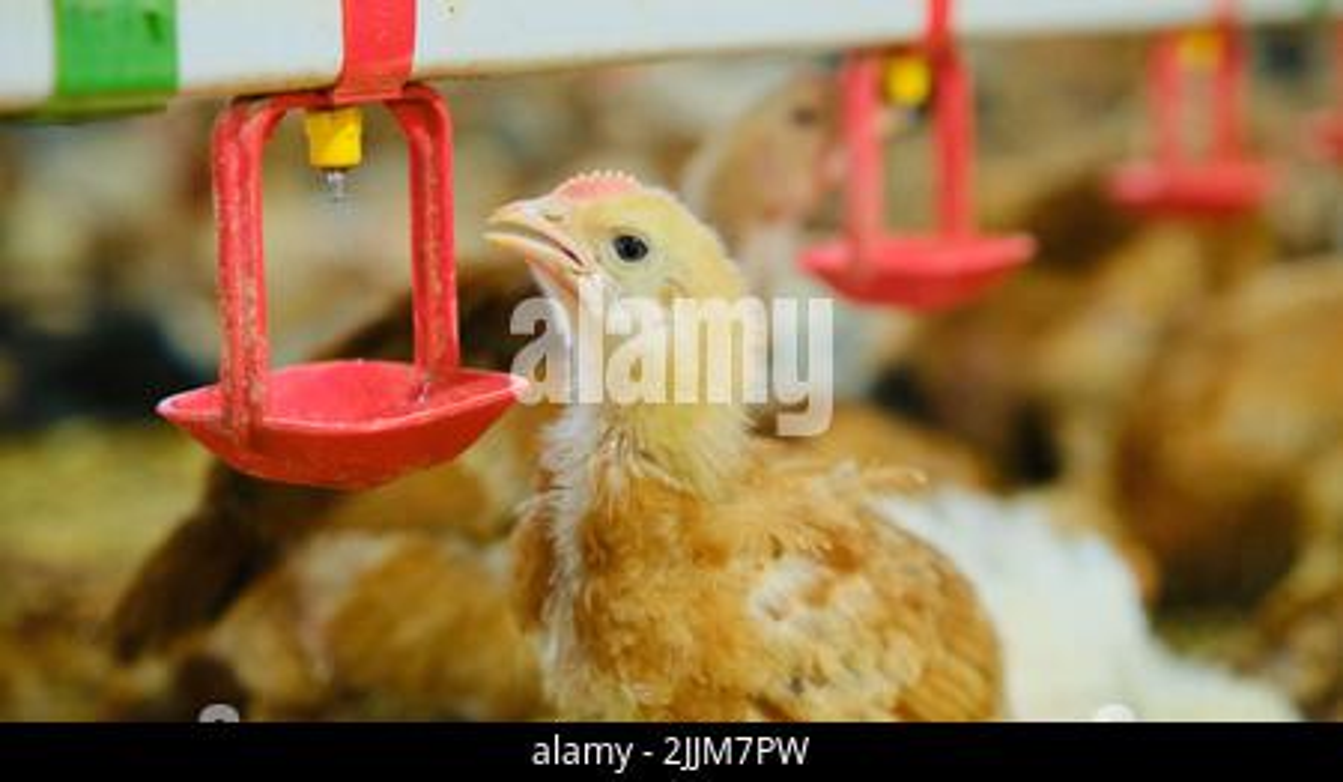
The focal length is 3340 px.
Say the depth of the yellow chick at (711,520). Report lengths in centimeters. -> Approximately 73.3cm.
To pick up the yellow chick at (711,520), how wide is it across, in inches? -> Somewhere near 3.5in.
